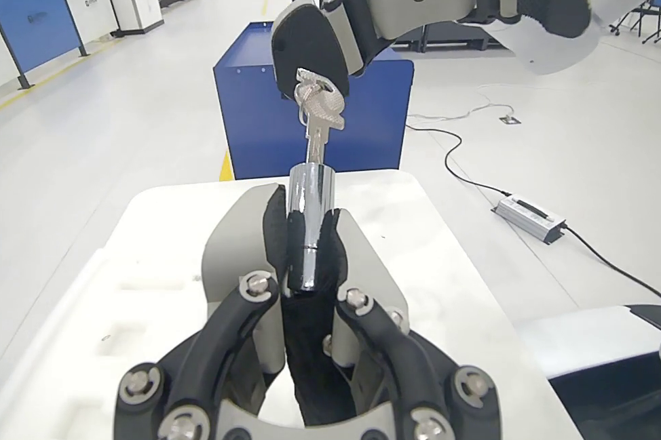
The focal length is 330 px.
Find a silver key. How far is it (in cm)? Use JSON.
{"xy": [319, 100], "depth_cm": 14.7}
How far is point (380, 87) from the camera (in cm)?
67.2
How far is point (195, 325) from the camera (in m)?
0.383
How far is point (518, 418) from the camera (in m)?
0.322
